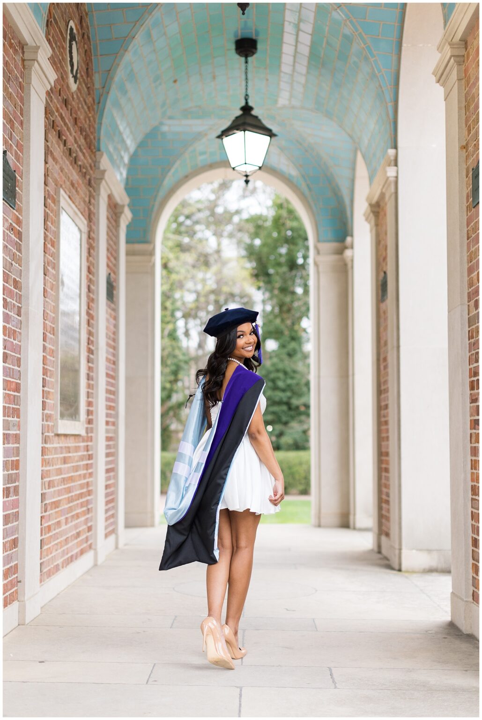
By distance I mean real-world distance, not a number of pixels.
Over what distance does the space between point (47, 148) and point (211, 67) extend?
13.5 feet

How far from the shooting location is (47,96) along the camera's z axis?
19.2ft

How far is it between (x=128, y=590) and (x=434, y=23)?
561cm

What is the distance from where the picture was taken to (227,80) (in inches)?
382

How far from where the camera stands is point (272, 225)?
25969 millimetres

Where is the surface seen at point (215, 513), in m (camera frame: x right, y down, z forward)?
(-0.13, 0.76, 3.96)

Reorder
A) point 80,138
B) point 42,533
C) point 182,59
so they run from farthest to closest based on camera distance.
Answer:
1. point 182,59
2. point 80,138
3. point 42,533

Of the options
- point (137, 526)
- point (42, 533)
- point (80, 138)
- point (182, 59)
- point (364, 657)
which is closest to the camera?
point (364, 657)

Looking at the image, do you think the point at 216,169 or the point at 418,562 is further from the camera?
the point at 216,169

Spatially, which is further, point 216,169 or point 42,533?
point 216,169

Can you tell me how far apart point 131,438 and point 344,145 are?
504cm

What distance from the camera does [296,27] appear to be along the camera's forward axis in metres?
8.29

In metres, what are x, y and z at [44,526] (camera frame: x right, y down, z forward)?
(-1.39, 1.18, 5.61)

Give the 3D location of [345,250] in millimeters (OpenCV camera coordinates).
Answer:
(1505, -1569, 11391)

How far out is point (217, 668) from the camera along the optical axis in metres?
4.00

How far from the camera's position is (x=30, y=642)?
4.49 meters

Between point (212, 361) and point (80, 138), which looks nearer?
point (212, 361)

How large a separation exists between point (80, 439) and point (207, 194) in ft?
68.4

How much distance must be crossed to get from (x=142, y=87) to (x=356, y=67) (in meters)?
2.37

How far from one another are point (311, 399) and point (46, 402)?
21.3ft

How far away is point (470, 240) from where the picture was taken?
4.96 m

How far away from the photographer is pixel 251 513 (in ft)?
13.5

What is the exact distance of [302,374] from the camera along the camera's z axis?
81.8 ft
